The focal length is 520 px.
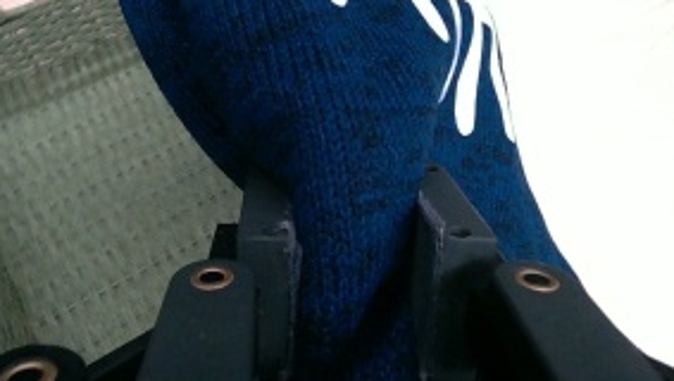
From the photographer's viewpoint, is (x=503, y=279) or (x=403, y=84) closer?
(x=503, y=279)

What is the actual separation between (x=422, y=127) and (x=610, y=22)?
0.489 m

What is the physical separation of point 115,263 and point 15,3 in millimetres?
203

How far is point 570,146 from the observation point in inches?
17.68

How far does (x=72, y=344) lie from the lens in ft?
1.129

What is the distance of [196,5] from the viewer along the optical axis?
0.091 metres

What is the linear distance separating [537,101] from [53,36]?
0.403 meters

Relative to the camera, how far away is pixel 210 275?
0.240 feet

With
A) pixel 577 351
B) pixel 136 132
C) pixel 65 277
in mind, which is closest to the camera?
pixel 577 351

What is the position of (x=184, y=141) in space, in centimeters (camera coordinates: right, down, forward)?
(-12.1, -3.9, 39.9)

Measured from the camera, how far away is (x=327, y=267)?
8.4 cm

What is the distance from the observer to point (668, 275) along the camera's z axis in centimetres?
42.6

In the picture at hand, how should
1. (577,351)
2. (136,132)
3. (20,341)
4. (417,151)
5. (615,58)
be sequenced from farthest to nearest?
(615,58), (136,132), (20,341), (417,151), (577,351)

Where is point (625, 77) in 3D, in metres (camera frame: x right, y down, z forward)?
(0.258, -0.102, 0.479)

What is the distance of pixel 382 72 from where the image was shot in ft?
0.314

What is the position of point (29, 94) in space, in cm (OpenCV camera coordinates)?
(-24.7, -7.7, 39.4)

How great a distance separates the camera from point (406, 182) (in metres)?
0.091

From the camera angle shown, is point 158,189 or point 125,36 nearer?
point 158,189

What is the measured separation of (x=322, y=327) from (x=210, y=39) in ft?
0.178

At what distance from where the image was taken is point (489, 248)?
0.259 ft

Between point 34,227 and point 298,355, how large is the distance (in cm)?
35.5

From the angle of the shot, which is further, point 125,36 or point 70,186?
point 125,36

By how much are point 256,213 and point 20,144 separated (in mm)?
380
